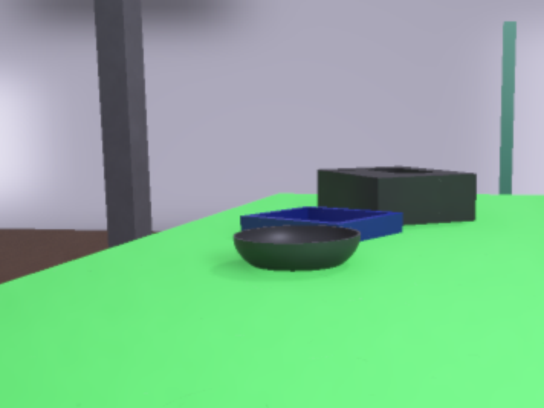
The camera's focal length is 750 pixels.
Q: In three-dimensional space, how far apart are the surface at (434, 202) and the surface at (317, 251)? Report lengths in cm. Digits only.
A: 28
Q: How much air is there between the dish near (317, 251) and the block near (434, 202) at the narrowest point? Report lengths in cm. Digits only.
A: 16
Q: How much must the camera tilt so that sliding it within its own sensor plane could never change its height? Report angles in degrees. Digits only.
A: 84
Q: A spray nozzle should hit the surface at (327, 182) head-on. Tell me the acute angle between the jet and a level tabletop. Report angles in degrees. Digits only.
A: 0
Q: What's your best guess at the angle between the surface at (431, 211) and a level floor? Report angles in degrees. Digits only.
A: 90
